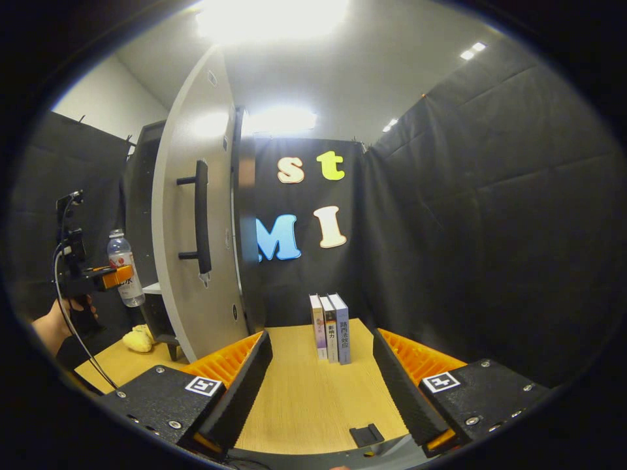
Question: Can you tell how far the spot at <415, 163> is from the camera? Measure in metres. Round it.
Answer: The spot at <415, 163> sits about 0.87 metres away.

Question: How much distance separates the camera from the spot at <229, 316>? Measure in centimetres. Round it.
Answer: 37 centimetres.

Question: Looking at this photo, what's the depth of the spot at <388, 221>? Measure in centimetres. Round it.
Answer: That's 116 centimetres.

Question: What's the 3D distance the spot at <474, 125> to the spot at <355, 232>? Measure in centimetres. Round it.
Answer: approx 97 centimetres

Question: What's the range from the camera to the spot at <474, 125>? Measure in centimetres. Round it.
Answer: 47 centimetres or so.

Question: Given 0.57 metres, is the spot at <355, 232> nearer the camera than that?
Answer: Nope.

